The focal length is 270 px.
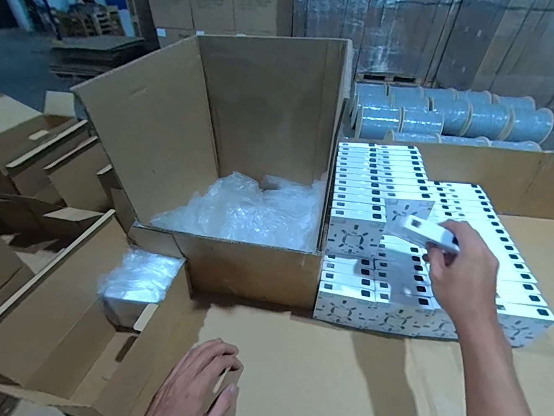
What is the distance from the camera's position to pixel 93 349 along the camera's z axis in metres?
0.406

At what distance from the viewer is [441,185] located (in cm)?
64.4

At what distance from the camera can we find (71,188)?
0.649m

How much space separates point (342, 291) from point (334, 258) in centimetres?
6.5

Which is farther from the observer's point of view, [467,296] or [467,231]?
[467,231]

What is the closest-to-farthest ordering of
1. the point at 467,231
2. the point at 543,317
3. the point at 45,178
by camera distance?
the point at 467,231, the point at 543,317, the point at 45,178

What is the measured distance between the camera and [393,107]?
7.983 feet

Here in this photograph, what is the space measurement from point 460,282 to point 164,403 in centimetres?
39.5

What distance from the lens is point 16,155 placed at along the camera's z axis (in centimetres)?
52.7

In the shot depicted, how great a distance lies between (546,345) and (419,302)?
248 mm

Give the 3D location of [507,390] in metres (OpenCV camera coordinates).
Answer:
(0.219, 0.173, 0.257)

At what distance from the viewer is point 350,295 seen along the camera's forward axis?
0.424 m

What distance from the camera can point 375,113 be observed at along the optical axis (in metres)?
2.371

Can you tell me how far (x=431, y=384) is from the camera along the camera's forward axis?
0.408m

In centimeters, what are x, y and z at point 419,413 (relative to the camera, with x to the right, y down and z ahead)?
(19.6, 28.2, 37.1)

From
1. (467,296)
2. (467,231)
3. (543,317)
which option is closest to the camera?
(467,296)

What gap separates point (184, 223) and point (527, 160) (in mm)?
763

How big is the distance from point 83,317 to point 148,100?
33.1cm

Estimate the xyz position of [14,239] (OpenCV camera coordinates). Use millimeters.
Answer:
(-581, 70, 598)

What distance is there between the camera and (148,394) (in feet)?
1.273

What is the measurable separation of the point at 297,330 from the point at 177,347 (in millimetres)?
196

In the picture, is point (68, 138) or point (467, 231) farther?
point (68, 138)

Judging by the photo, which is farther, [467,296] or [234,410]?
[234,410]
